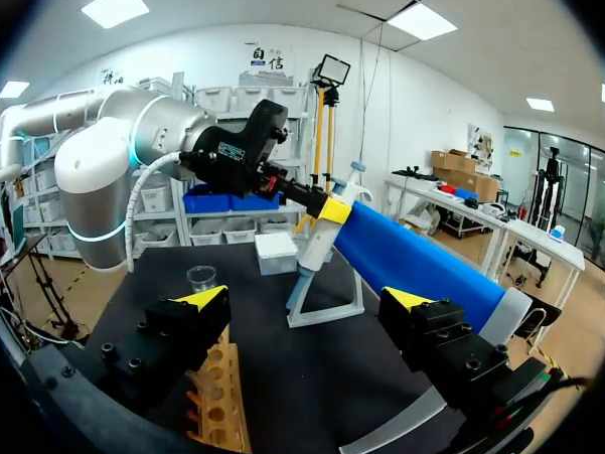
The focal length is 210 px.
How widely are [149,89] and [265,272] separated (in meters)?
1.89

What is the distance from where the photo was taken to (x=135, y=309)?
36.6 cm

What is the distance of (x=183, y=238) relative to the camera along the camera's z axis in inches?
69.71

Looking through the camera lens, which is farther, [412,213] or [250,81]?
[412,213]

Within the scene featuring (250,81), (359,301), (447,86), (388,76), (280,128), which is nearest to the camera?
(280,128)

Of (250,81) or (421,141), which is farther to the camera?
(421,141)

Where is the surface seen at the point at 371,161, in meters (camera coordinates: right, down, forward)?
(0.892, -0.835, 2.537)

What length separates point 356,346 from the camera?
1.125 feet

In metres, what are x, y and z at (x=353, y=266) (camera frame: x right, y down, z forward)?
(0.059, 0.046, 0.240)

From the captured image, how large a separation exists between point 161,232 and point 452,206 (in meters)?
2.71

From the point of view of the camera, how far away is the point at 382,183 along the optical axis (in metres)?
2.69

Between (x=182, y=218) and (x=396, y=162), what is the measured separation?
105.52 inches

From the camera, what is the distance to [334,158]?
2397mm

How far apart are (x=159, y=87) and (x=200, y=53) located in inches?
29.26

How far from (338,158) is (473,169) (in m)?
2.53

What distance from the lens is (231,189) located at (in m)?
0.22

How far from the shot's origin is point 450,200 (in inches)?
57.91

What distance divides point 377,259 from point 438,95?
12.194 ft

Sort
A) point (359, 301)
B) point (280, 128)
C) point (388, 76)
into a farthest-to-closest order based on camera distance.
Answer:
point (388, 76) > point (359, 301) > point (280, 128)

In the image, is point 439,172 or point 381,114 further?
point 439,172

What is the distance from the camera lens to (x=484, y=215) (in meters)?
1.16

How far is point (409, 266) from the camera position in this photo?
6.37 inches

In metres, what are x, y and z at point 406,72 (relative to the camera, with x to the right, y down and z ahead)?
(1.480, -2.177, 2.168)
